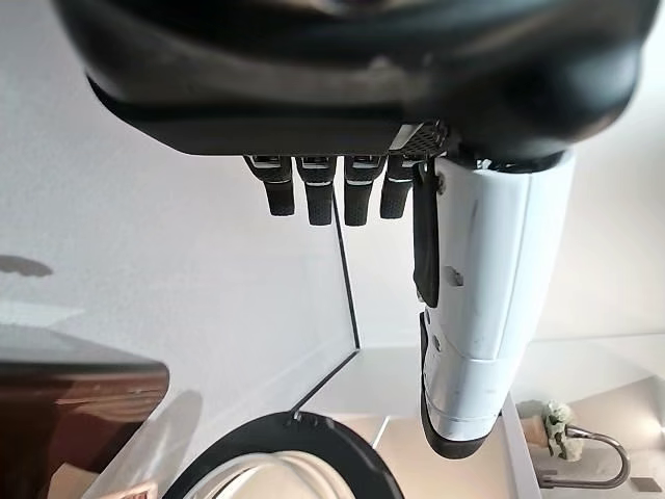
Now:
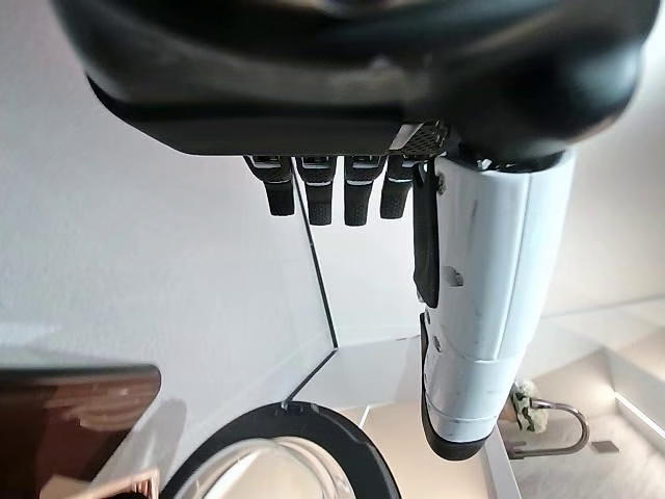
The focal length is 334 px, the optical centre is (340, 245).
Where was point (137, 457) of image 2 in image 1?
[150, 449]
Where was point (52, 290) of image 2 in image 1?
[78, 274]
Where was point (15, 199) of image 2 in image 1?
[47, 181]
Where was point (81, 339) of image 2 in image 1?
[103, 324]
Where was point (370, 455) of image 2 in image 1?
[386, 483]
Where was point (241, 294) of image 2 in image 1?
[265, 289]
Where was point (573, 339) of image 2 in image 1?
[618, 364]
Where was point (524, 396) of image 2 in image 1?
[558, 421]
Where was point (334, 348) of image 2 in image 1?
[355, 349]
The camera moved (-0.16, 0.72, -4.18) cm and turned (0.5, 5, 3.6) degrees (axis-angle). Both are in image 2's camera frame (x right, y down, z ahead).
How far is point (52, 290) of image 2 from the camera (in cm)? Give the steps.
Same point in image 1: (78, 274)
Lens distortion: small
Without the rotation = (78, 274) rotated by (-0.5, -5, -3.6) degrees = (30, 298)
Shift in x = 30 - 52 = -22 px
Pixels from centre = 30 - 340 = -310 px
Depth = (focal length · move right - pixels from centre · move ahead) / shift = (334 · (-0.16) - (-310) · (-4.18)) / (-22) = (-53.44 - 1295.8) / (-22) = -1349.24 / (-22) = 61.3 cm
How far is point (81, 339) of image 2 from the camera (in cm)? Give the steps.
Same point in image 1: (103, 324)
Lens distortion: small
Without the rotation = (103, 324) rotated by (-0.5, -5, -3.6) degrees = (62, 349)
Shift in x = 62 - 81 = -19 px
Pixels from centre = 62 - 340 = -278 px
Depth = (focal length · move right - pixels from centre · move ahead) / shift = (334 · (-0.16) - (-278) · (-4.18)) / (-19) = (-53.44 - 1162.04) / (-19) = -1215.48 / (-19) = 64.0 cm
